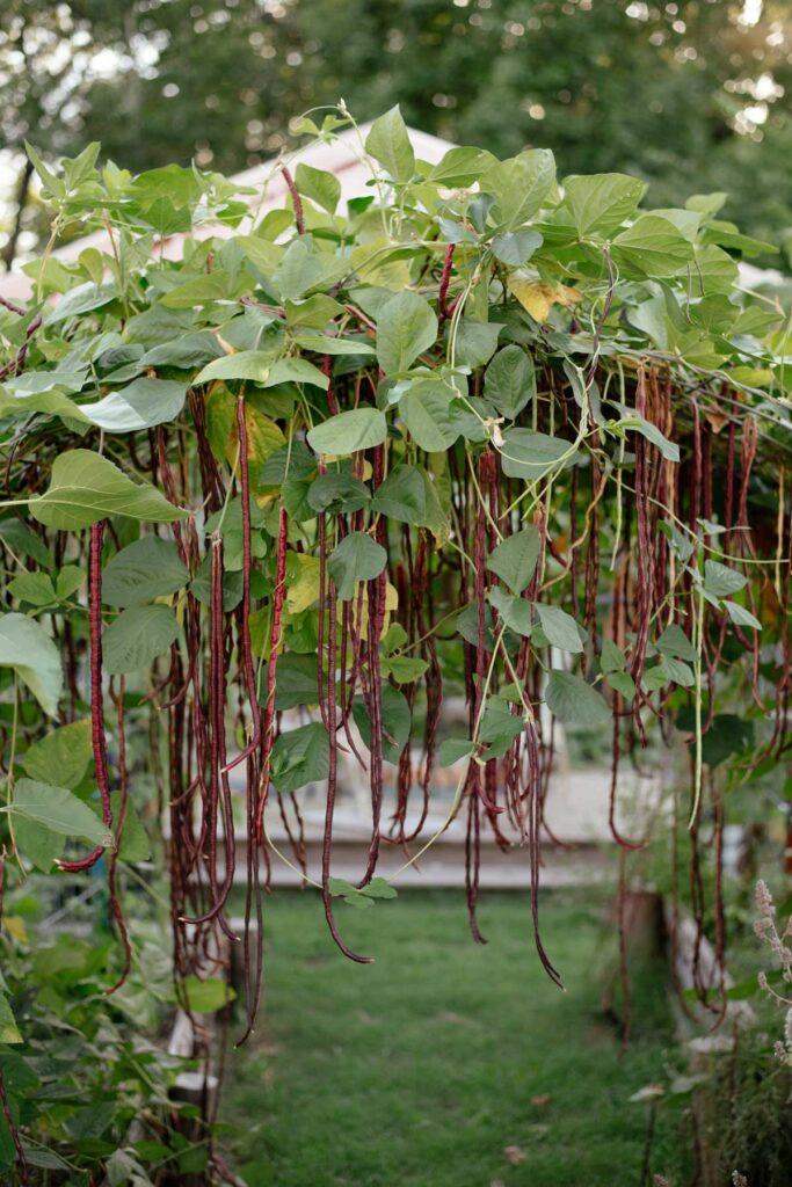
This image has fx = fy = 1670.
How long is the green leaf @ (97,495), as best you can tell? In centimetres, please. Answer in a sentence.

In real life, the green leaf @ (97,495) is about 14 centimetres long.

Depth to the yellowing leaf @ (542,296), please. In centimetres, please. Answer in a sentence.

The yellowing leaf @ (542,296) is at a depth of 165 centimetres.

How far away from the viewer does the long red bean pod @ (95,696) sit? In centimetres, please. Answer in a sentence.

From where the picture was taken, the long red bean pod @ (95,696) is about 160 centimetres away.

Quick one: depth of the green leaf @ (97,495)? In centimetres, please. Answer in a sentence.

Seen from the camera, the green leaf @ (97,495) lies at a depth of 149 centimetres.

